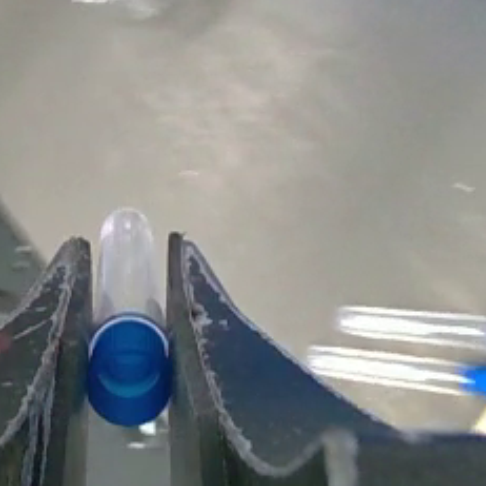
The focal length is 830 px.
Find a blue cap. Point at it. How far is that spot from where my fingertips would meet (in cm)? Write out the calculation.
Where the fingertips would meet: pixel (134, 258), depth: about 14.9 cm
Blue cap: pixel (129, 350), depth: about 11.5 cm
Forward = object depth - fingertip depth = 11.5 - 14.9 = -3.4 cm
Right of the fingertips: about 0.0 cm
Down from the fingertips: about 0.8 cm
Total distance = sqrt(forward^2 + right^2 + down^2) = sqrt((-3.4)^2 + 0.0^2 + 0.8^2) = 3.5 cm
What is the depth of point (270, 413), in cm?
7.6
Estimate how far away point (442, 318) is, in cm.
37.8
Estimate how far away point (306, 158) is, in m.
0.424
